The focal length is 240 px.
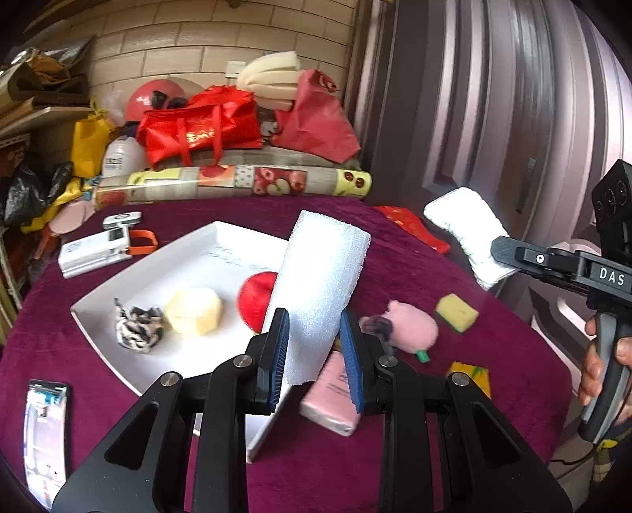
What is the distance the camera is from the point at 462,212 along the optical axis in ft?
0.505

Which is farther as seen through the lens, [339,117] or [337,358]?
[339,117]

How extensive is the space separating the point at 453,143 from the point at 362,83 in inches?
17.45

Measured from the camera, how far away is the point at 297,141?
762mm

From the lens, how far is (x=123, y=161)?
1.948 feet

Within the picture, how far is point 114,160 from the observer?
0.579m

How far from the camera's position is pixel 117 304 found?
196mm

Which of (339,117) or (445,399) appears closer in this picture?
(445,399)

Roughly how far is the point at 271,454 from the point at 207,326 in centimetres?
14.8

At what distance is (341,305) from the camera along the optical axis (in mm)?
117

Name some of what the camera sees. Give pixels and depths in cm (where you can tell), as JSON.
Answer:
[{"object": "yellow-green sponge", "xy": [456, 314], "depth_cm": 30.1}, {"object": "pink packet", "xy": [329, 403], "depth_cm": 17.8}, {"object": "white tray", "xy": [130, 276], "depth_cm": 25.3}, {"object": "white cloth", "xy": [465, 233], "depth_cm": 15.3}, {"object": "pink plush toy", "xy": [410, 326], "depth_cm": 26.0}, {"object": "phone", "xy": [45, 434]}]

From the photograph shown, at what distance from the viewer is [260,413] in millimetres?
66

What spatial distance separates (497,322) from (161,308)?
519 millimetres

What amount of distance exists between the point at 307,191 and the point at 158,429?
72.9cm

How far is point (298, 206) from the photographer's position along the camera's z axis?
2.124 feet

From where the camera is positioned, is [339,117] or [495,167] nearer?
[495,167]

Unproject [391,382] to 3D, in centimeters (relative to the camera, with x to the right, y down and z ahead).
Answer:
(2.5, 4.0, 6.8)

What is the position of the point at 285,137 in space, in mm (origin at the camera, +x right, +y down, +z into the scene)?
(-94, -422, 774)
